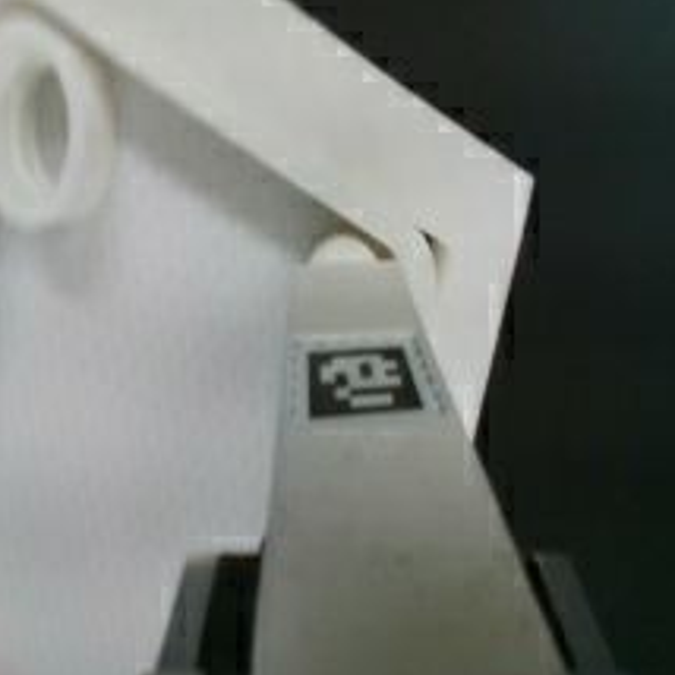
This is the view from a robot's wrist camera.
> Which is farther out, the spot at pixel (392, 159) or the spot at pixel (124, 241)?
spot at pixel (124, 241)
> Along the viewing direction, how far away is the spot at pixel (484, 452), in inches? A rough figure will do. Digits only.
8
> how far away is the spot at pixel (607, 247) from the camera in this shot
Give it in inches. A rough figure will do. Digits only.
7
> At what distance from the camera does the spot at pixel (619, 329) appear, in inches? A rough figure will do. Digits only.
7
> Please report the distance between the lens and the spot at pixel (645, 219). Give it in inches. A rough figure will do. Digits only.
7
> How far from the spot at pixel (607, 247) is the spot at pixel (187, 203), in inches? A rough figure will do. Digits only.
6
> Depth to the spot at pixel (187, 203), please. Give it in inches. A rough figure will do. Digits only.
7
